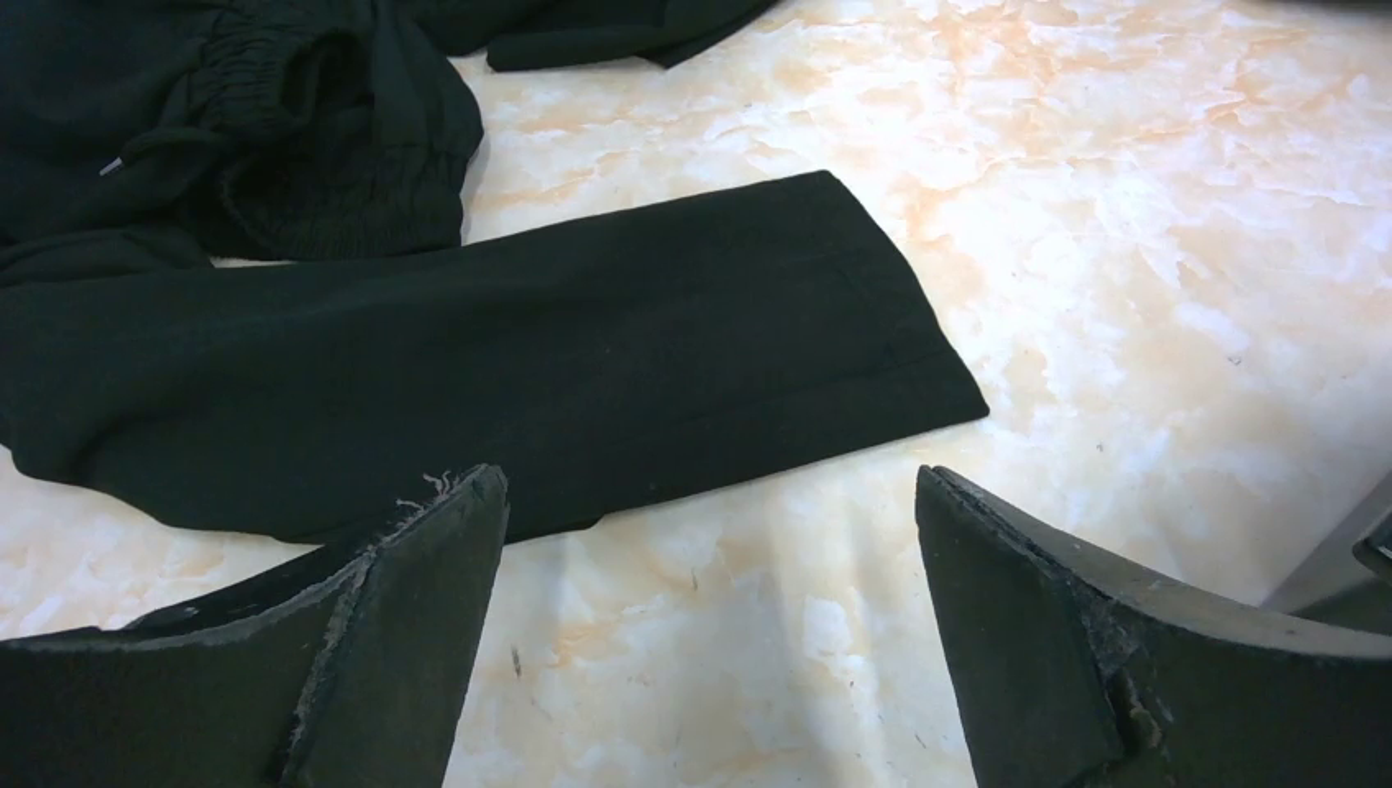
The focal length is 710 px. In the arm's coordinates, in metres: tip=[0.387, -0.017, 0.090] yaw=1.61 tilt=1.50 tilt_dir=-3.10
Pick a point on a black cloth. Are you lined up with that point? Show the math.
Black cloth: at (650, 353)
Spot straight below the gripper: (730, 607)
Gap right in the image ≈ -0.024 m
Gap up in the image ≈ 0.083 m
Image right, in the arm's axes = (cos(yaw), sin(yaw)) = (cos(1.61), sin(1.61)) = (-0.039, 0.999)
Image up, in the arm's axes = (-sin(yaw), cos(yaw)) = (-0.999, -0.039)
Move = gap right × image right + gap up × image up = -0.024 × (-0.039, 0.999) + 0.083 × (-0.999, -0.039) = (-0.082, -0.027) m
New position = tip + move = (0.387, -0.017) + (-0.082, -0.027) = (0.305, -0.044) m
Distance to move = √((-0.082)² + (-0.027)²) = 0.086 m
Lined up (within 0.02 m)? 0.086 ≥ 0.02, so no
